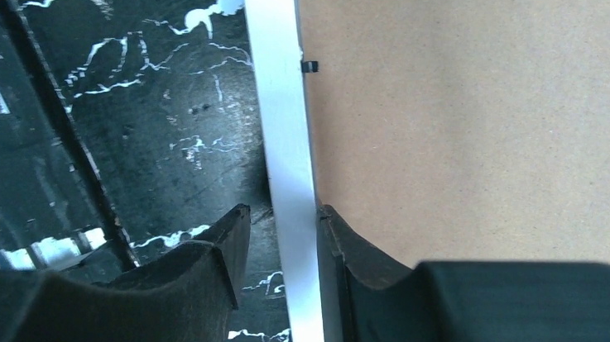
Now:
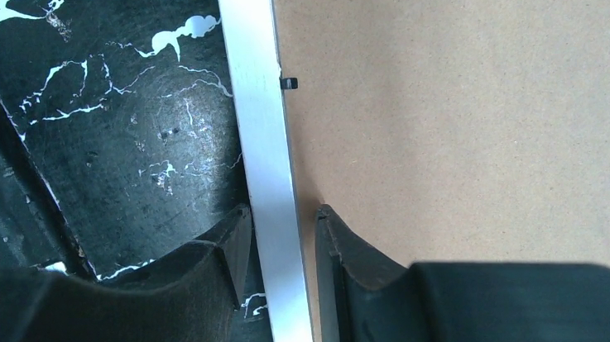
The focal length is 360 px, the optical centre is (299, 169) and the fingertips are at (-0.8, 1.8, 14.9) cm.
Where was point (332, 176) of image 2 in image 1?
[352, 161]
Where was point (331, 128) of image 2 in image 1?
[352, 112]
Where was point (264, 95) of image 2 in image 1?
[285, 77]
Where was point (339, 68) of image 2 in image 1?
[361, 52]
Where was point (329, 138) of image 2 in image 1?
[349, 122]
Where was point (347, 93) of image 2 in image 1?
[368, 77]
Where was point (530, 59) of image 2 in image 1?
[571, 42]
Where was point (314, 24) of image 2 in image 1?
[336, 6]
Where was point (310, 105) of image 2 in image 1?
[331, 88]
